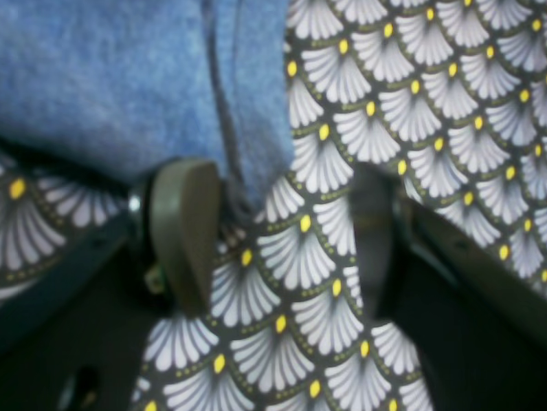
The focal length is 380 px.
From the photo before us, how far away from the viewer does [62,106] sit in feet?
0.370

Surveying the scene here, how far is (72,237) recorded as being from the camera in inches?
4.90

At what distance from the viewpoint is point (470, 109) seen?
181mm

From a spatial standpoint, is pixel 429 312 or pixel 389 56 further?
pixel 389 56

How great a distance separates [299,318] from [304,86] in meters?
0.094

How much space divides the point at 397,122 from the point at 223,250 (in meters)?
0.096

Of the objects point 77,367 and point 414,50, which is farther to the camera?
point 414,50

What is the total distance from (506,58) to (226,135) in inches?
6.06

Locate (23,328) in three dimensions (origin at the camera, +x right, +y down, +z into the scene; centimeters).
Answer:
(-3.9, 1.9, 5.8)

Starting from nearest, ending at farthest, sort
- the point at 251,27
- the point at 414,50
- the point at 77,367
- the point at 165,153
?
the point at 77,367
the point at 165,153
the point at 251,27
the point at 414,50

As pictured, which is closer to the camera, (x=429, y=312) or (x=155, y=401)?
(x=429, y=312)

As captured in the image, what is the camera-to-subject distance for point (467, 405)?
0.069 meters

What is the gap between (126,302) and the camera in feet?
0.268

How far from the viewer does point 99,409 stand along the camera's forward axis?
0.245 feet

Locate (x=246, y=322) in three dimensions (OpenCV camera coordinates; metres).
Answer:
(-0.010, 0.044, 0.141)

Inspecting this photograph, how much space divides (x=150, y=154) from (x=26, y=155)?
39 millimetres

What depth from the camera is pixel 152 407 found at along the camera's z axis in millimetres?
130

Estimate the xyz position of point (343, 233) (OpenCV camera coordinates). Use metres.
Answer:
(0.029, 0.012, 0.156)

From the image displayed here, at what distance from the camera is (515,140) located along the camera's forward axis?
0.614 ft

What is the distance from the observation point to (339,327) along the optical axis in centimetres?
15.0

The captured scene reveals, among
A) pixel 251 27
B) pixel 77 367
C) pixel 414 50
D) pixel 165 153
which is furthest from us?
pixel 414 50

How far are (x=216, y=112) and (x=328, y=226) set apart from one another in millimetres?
62

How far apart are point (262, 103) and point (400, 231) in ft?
0.284
